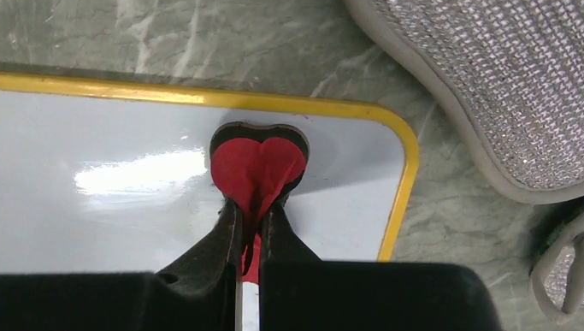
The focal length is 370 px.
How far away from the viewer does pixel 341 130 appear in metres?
0.152

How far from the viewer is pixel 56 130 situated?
14.2 centimetres

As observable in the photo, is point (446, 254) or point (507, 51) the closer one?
point (507, 51)

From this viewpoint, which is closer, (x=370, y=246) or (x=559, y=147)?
(x=559, y=147)

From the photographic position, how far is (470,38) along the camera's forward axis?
0.416 feet

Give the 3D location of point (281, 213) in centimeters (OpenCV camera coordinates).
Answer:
(-0.4, 1.6, 12.7)

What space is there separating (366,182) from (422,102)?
0.133 ft

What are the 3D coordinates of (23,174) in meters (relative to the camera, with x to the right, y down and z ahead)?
(-0.113, 0.004, 0.149)

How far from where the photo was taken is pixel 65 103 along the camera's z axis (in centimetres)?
13.7

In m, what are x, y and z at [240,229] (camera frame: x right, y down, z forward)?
(-0.015, 0.019, 0.107)

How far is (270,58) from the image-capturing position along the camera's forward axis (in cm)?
13.8

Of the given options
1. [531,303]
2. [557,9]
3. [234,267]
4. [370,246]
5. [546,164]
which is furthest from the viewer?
[531,303]

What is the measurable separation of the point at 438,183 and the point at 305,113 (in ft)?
0.233

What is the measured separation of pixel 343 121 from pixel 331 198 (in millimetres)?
37

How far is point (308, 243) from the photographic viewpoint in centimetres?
17.7

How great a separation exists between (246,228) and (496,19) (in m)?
0.106

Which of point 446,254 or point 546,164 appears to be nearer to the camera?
point 546,164

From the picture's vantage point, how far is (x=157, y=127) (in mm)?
145

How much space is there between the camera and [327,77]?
143 millimetres

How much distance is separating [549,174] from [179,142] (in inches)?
5.80

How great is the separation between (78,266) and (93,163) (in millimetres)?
58

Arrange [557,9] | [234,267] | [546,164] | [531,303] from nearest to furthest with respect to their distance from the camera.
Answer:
[234,267], [557,9], [546,164], [531,303]

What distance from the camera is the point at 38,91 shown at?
0.134 m
